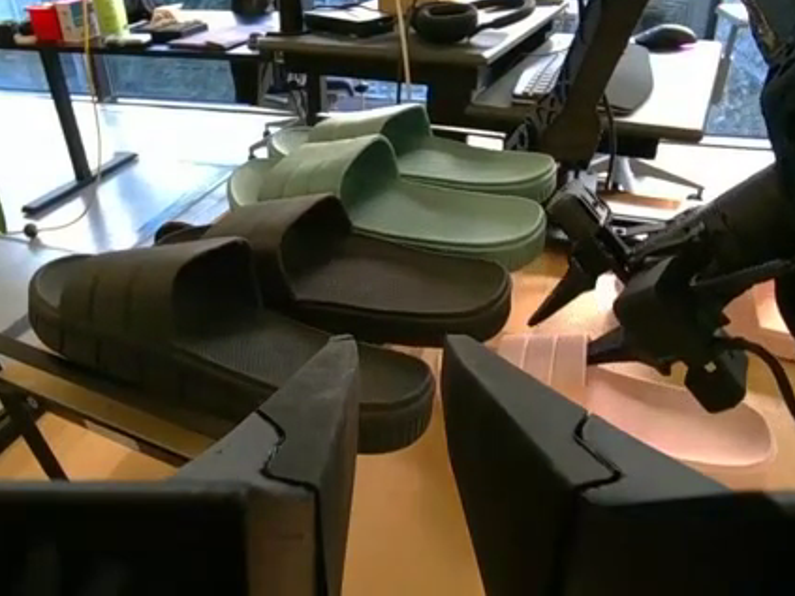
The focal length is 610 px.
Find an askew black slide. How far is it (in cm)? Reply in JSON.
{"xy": [371, 288], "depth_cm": 37.8}
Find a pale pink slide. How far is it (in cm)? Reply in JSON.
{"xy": [726, 439], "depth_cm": 48.0}
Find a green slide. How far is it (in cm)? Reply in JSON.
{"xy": [442, 162], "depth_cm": 54.3}
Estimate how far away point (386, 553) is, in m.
0.412
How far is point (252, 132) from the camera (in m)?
3.751
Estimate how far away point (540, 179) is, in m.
0.485
